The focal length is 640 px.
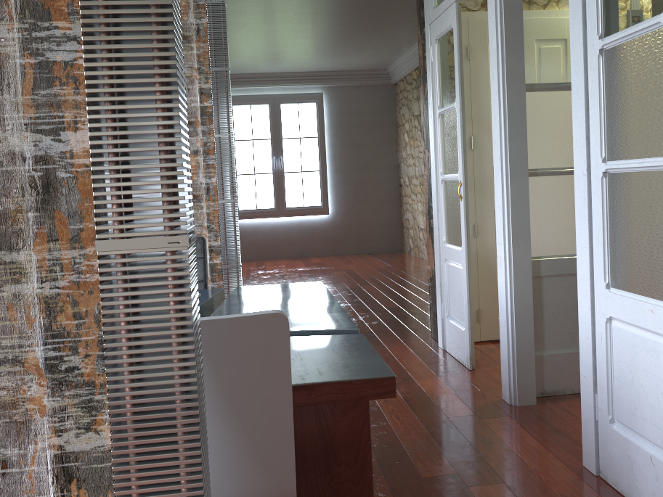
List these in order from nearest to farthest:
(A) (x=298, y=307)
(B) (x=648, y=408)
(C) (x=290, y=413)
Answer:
1. (C) (x=290, y=413)
2. (B) (x=648, y=408)
3. (A) (x=298, y=307)

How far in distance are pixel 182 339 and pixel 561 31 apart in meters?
3.02

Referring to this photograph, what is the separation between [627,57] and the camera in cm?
210

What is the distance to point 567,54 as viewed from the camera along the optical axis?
324 cm

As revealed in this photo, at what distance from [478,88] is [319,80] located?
20.7 feet

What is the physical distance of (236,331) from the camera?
121 cm

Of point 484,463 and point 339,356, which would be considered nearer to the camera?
point 339,356

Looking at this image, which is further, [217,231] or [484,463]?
[217,231]

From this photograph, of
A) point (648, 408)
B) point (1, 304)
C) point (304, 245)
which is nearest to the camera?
point (1, 304)

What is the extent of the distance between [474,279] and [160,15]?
12.8ft

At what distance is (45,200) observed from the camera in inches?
31.9

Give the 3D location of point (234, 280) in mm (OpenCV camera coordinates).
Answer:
(-589, 194, 3930)

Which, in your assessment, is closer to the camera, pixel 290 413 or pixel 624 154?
pixel 290 413

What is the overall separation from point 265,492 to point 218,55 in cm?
302

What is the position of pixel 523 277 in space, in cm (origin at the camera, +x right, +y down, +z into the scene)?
(96, 14, 320)

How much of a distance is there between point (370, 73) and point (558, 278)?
7674 millimetres

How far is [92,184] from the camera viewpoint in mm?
790

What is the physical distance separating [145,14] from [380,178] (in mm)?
9977

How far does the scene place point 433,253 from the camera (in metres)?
4.55

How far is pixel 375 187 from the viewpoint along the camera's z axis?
1067 cm

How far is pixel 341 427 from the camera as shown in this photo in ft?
6.88

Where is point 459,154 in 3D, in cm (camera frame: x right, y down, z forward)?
(76, -56, 380)

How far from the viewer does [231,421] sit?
1.26 m
